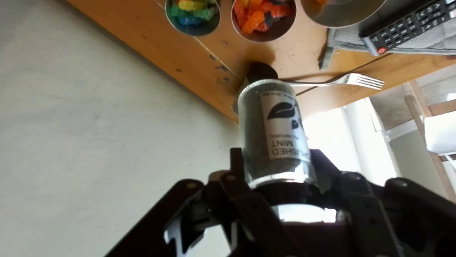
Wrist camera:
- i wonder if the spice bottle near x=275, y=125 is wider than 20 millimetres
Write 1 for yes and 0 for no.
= 1
